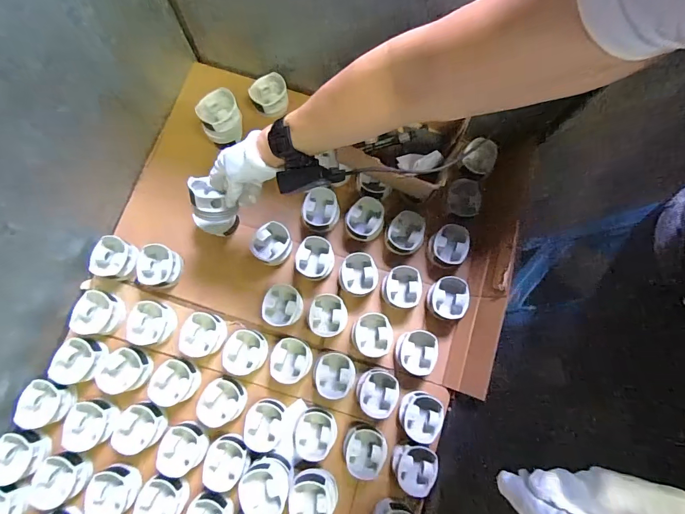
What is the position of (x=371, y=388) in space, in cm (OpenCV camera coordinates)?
(5.1, 23.1, 64.3)

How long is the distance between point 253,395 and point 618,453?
568 mm

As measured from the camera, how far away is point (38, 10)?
0.469 m

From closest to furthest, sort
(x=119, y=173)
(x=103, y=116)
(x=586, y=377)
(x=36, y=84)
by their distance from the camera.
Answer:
(x=36, y=84) → (x=586, y=377) → (x=103, y=116) → (x=119, y=173)

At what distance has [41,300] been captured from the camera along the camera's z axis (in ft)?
2.071

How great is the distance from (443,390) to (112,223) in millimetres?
703

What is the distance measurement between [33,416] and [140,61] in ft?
2.114

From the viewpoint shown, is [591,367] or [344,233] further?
[344,233]

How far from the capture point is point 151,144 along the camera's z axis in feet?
2.468

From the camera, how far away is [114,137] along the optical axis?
670 millimetres

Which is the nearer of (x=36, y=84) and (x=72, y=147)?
(x=36, y=84)

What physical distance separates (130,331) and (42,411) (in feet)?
0.612

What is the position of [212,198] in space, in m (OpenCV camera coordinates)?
(-0.204, -0.092, 0.574)

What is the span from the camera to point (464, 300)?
668 millimetres

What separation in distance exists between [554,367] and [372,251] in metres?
0.364

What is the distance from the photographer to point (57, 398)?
24.44 inches

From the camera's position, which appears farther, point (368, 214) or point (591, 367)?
point (368, 214)

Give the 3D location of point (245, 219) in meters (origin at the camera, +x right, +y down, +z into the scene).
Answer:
(-0.190, -0.073, 0.719)

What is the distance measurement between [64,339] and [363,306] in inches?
21.27

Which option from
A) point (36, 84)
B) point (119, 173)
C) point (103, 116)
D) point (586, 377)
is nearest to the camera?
point (36, 84)

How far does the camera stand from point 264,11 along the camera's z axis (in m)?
0.632

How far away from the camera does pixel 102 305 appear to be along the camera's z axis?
654mm

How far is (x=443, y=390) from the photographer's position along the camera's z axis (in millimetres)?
672
